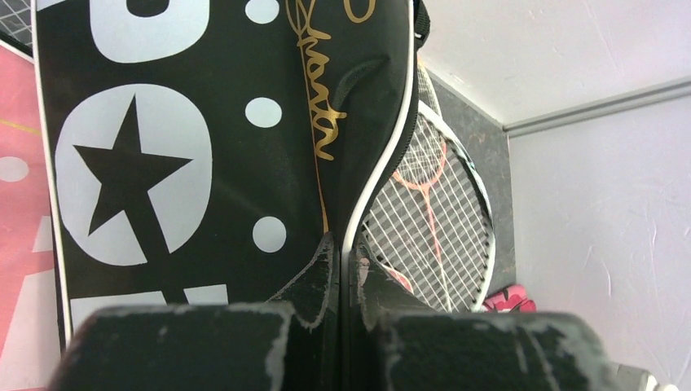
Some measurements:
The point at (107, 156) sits 18 centimeters from the camera.
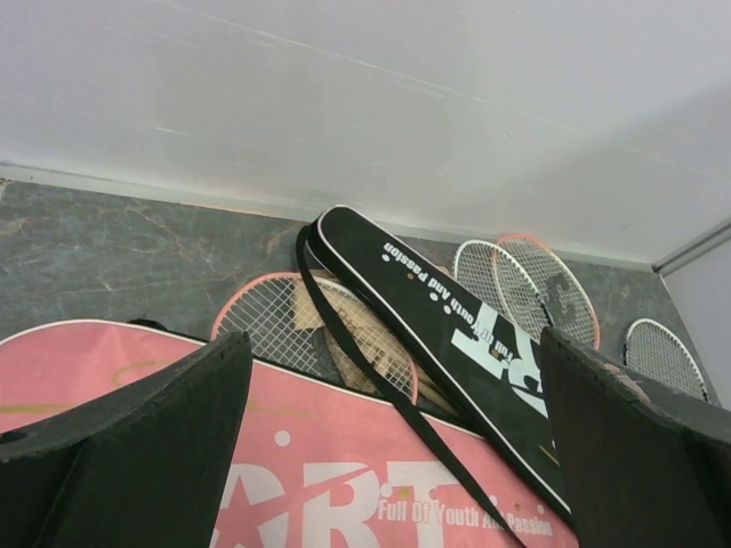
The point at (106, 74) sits 49 centimeters from the camera.
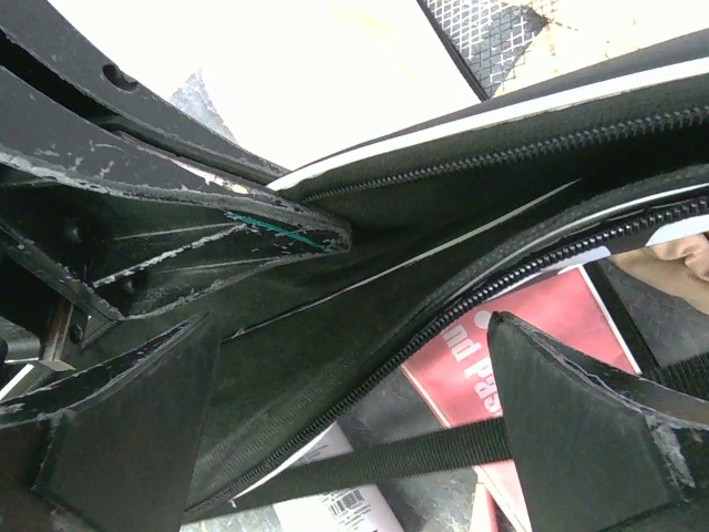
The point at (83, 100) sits 12 centimeters from the camera.
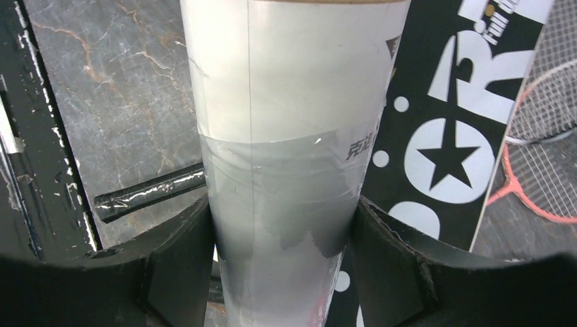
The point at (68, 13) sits 33 centimeters from the camera.
